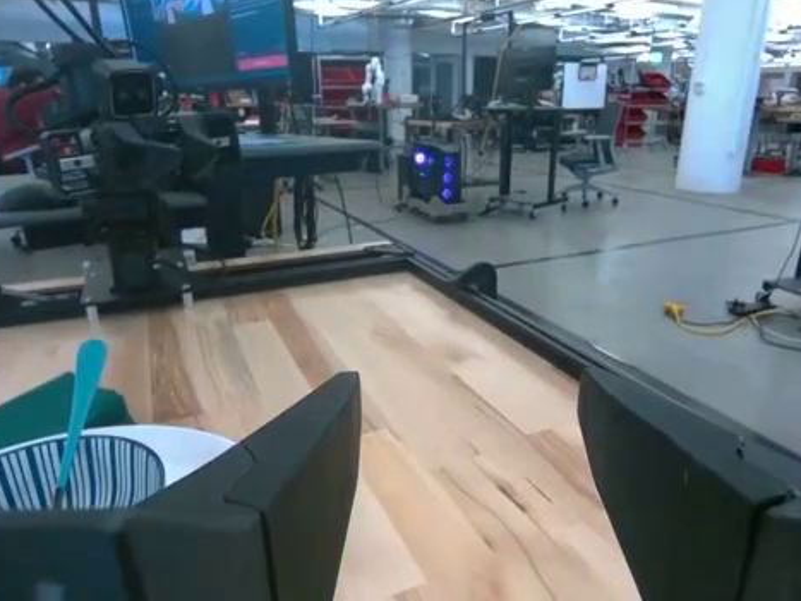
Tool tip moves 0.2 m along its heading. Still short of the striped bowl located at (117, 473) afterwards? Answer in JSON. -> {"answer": false}
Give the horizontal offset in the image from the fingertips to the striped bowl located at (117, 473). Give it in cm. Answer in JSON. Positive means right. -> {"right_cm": -18.2}
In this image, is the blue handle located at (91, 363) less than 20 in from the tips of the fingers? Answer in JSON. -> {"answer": true}
